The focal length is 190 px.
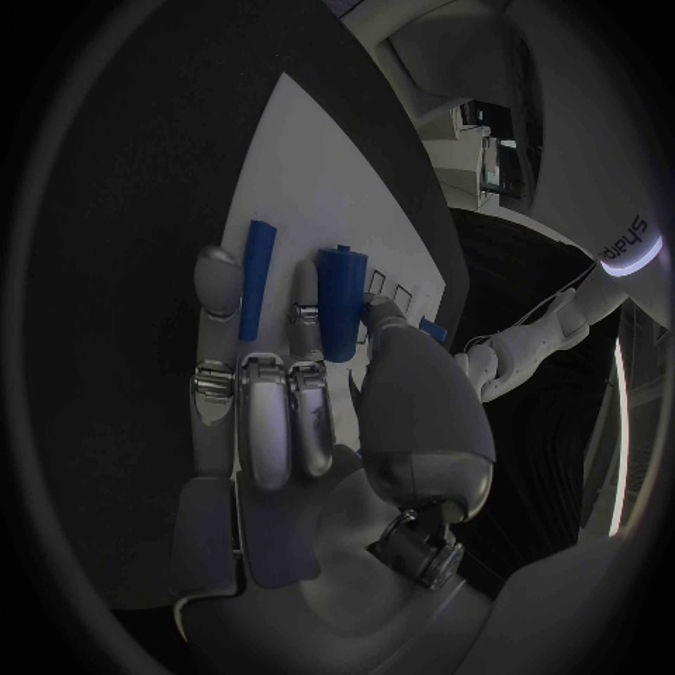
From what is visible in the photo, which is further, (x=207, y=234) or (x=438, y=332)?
(x=438, y=332)

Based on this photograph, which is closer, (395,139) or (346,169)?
(346,169)

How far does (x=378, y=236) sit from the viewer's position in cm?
16.4

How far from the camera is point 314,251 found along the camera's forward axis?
0.124 metres

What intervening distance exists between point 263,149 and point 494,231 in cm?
157.9

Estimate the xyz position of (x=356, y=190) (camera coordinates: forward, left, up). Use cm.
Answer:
(13.1, -1.9, 9.2)

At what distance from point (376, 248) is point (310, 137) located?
9.7 centimetres

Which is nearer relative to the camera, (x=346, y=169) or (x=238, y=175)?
(x=238, y=175)

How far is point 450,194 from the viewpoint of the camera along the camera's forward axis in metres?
1.107

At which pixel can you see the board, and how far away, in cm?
(281, 169), 9.1 cm

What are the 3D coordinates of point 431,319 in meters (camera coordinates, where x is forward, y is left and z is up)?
(0.334, -0.188, 0.026)

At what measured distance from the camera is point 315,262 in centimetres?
12.7

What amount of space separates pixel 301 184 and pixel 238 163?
40 millimetres

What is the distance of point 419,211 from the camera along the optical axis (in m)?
0.203

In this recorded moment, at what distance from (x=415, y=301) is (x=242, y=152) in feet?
0.773

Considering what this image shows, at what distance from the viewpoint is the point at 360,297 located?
0.407 feet

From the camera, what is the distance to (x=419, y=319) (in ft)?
0.905

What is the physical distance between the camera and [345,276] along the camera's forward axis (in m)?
0.113
